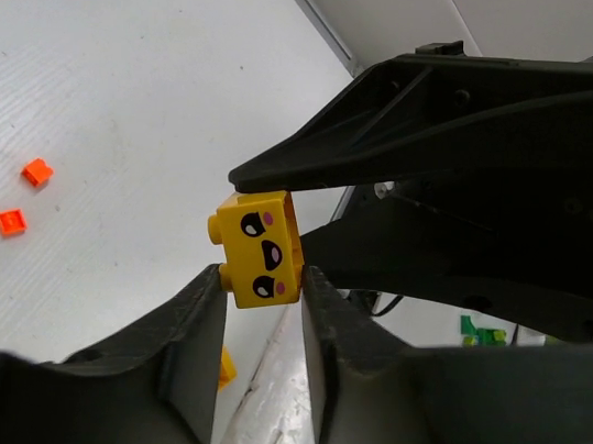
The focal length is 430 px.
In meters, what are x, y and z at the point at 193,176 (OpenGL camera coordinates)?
(-0.104, 0.046, -0.428)

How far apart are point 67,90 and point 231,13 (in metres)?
0.237

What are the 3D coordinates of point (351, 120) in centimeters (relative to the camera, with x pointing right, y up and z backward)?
(2.0, 3.8, -16.3)

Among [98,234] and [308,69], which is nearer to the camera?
[98,234]

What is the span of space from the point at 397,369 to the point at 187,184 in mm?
406

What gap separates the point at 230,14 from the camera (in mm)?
511

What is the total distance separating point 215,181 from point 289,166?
1.048ft

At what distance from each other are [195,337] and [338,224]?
0.322 ft

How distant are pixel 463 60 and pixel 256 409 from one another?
37.5cm

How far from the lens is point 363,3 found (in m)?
0.653

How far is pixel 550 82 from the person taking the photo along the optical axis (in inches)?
4.85

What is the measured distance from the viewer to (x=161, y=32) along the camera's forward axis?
43.8 cm

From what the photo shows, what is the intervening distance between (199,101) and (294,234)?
36.1 centimetres

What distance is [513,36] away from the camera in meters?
0.621

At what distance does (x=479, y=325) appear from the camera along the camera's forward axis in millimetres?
718

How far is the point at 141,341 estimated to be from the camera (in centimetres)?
8.1

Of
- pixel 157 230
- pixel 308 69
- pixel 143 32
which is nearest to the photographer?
pixel 157 230

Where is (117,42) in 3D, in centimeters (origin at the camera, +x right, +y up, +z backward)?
(-17.1, 17.1, -40.2)

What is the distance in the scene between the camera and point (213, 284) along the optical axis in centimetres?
12.2

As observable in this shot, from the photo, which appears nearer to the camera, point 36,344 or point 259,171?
point 259,171

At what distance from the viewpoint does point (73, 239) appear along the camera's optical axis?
1.109ft

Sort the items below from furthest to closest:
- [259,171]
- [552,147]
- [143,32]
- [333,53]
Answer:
[333,53] → [143,32] → [259,171] → [552,147]
